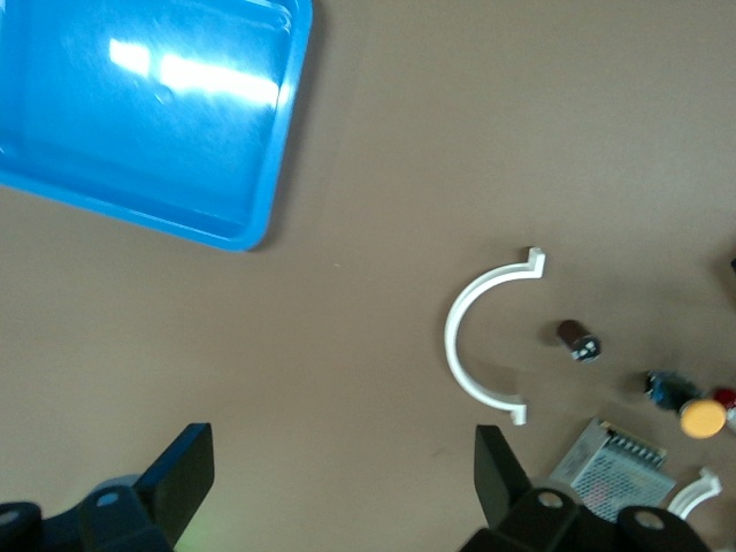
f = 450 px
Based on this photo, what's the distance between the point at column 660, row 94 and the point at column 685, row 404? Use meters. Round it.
0.29 meters.
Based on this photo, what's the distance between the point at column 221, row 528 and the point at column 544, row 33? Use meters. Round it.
0.69 meters.
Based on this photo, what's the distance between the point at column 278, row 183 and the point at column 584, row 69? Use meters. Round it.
0.32 meters.
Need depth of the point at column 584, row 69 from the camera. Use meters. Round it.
0.42 meters.
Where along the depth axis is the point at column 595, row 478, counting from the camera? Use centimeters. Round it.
49 centimeters.
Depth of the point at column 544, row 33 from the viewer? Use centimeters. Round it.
41 centimeters.
